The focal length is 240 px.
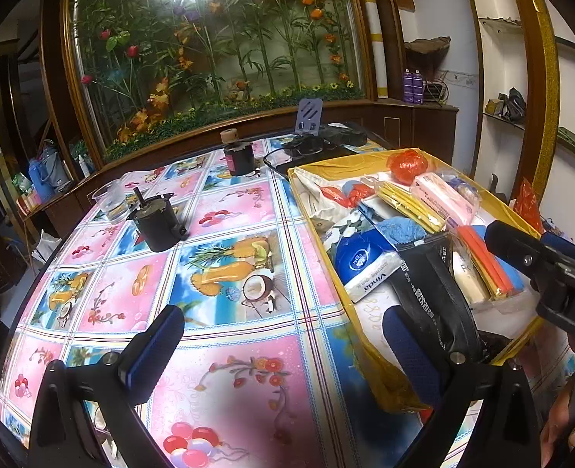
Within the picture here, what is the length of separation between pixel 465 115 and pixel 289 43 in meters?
1.197

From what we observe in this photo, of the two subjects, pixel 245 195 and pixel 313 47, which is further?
pixel 313 47

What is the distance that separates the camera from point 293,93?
48.40 inches

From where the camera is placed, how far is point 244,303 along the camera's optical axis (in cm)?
21.1

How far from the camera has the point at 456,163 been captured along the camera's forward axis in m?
1.317

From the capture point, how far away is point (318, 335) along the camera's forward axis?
0.175 metres

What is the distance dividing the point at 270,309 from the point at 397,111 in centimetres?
144.1

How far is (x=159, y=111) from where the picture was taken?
1.115 meters

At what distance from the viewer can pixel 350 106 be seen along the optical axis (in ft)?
4.021

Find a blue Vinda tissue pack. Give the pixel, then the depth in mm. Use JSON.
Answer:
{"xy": [362, 263], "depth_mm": 177}

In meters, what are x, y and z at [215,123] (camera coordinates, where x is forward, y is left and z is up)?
(1.221, 0.414, 0.644)

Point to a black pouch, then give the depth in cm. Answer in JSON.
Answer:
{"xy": [435, 286], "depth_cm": 14.0}

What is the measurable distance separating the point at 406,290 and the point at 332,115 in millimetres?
1331

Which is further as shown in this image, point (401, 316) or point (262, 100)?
point (262, 100)

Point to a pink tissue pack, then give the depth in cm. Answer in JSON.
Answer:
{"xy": [444, 198], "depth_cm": 20.5}

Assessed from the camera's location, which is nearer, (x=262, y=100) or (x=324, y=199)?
(x=324, y=199)

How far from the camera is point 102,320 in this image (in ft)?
0.677

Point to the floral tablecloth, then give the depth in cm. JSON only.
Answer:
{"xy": [208, 286], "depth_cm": 23.4}

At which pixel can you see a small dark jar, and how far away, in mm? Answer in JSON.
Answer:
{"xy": [239, 159], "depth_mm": 438}

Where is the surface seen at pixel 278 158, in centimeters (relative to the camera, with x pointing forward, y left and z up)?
(50.3, 1.9, 16.7)

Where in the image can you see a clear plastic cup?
(112,202)

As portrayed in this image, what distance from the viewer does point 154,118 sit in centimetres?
113.1

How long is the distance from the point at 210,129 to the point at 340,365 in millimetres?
1319
